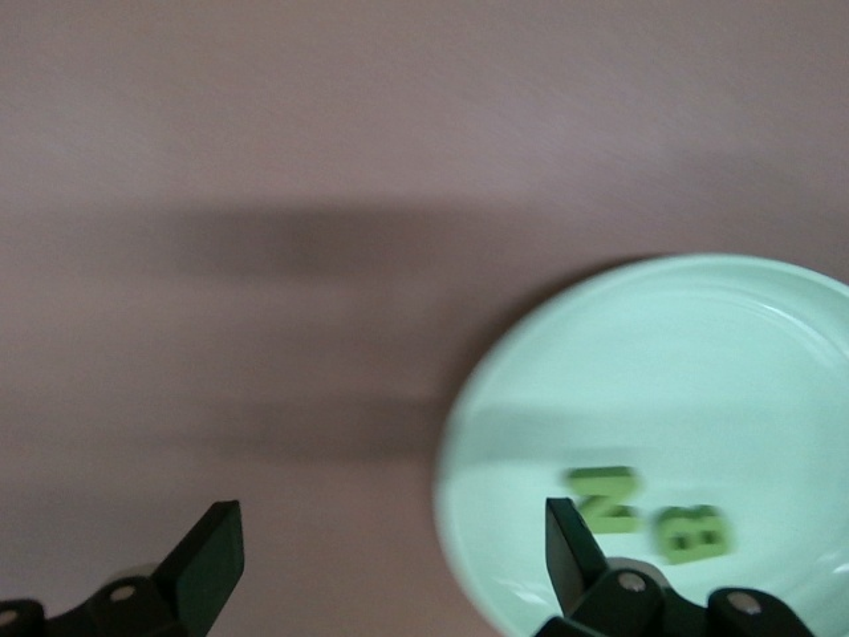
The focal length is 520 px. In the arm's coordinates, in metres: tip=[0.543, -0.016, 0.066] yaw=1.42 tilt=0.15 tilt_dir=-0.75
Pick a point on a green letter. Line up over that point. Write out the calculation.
Green letter: at (605, 487)
Spot straight below the gripper: (414, 417)
Offset right in the image ≈ 0.084 m
Offset up in the image ≈ -0.028 m
Image right, in the arm's axes = (cos(yaw), sin(yaw)) = (cos(1.42), sin(1.42)) = (0.150, 0.989)
Image up, in the arm's axes = (-sin(yaw), cos(yaw)) = (-0.989, 0.150)
Move = offset right × image right + offset up × image up = 0.084 × (0.150, 0.989) + (-0.028) × (-0.989, 0.150) = (0.040, 0.079) m
New position = tip + move = (0.543, -0.016) + (0.040, 0.079) = (0.583, 0.063) m
Length of the move = √(0.040² + 0.079²) = 0.089 m
Lined up before moving (within 0.02 m)? 0.089 ≥ 0.02, so no
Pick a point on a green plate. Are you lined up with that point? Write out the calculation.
Green plate: at (670, 394)
Spot straight below the gripper: (414, 417)
Offset right in the image ≈ 0.109 m
Offset up in the image ≈ 0.013 m
Image right, in the arm's axes = (cos(yaw), sin(yaw)) = (cos(1.42), sin(1.42)) = (0.150, 0.989)
Image up, in the arm's axes = (-sin(yaw), cos(yaw)) = (-0.989, 0.150)
Move = offset right × image right + offset up × image up = 0.109 × (0.150, 0.989) + 0.013 × (-0.989, 0.150) = (0.003, 0.110) m
New position = tip + move = (0.543, -0.016) + (0.003, 0.110) = (0.546, 0.094) m
Length of the move = √(0.003² + 0.110²) = 0.110 m
Lined up (within 0.02 m)? 0.110 ≥ 0.02, so no
